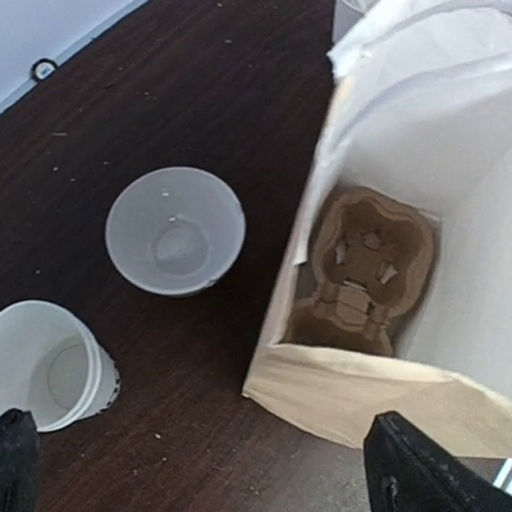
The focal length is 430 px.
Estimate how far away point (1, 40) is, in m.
0.488
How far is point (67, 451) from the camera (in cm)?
33.8
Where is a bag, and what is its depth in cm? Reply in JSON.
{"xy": [461, 118], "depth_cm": 25.0}
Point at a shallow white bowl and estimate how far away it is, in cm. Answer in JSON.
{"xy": [174, 233], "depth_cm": 40.9}
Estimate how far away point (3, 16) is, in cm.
46.6
